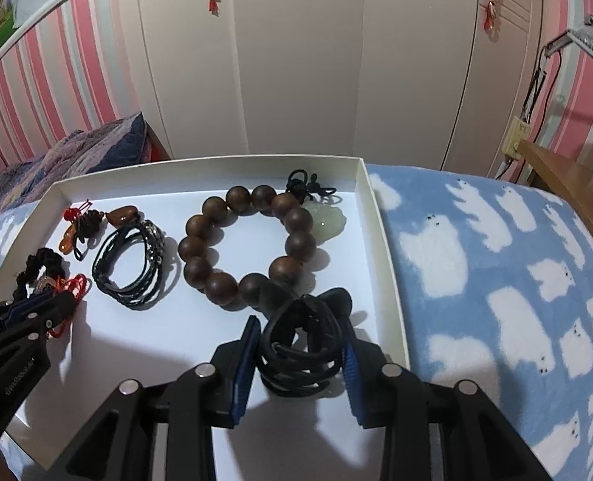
Prompt: Estimate the distance that separates the surface at (234,314) and the surface at (363,383).
Response: 0.094 meters

Prompt: How far away does the surface at (368,273) sit from the point where this was shot?
Response: 0.160 meters

Prompt: Distance of the surface at (200,62) relative to the surface at (332,317)?
Response: 0.903 meters

Prompt: Please tell me the depth of the surface at (332,317) as seen from the camera.
Response: 0.098 meters

Prompt: Estimate depth: the surface at (339,376).
Response: 0.119 meters

